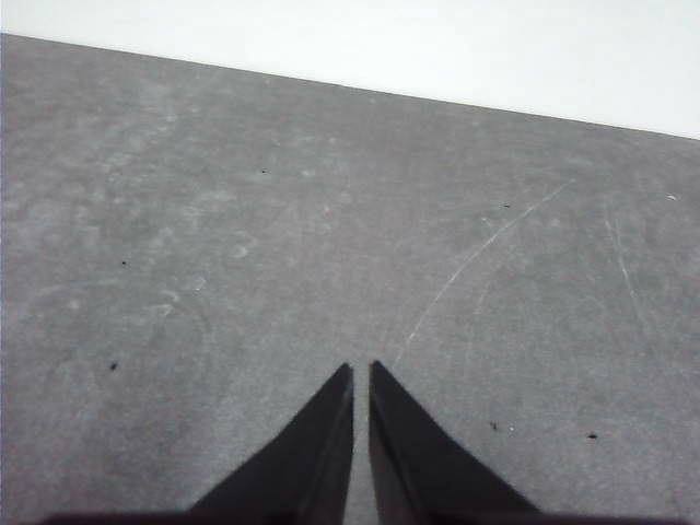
Please tell me the depth of the point at (534,190) as seen from the camera. In meters, please. Format: JSON
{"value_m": 0.498}
i need the depth for the point at (229,335)
In meters, please. Format: JSON
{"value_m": 0.284}
Let me know the depth of the point at (601,66). In meters, please. Format: JSON
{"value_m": 0.645}
Compute the depth of the point at (576,187) in camera coordinates. In meters, please. Format: JSON
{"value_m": 0.521}
checking depth order, the point at (509,421) or the point at (200,51) nearer the camera? Format: JSON
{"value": "point at (509,421)"}
Guess how far the point at (166,152) is from the lens. In meters, please. Format: JSON
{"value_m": 0.451}
What's the straight distance from the point at (534,190) over to the point at (509,421)? In meters, please. Format: JSON
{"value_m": 0.298}
Can you estimate how far the point at (166,152) is from the point at (576,187)? In meters, please. Format: JSON
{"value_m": 0.411}
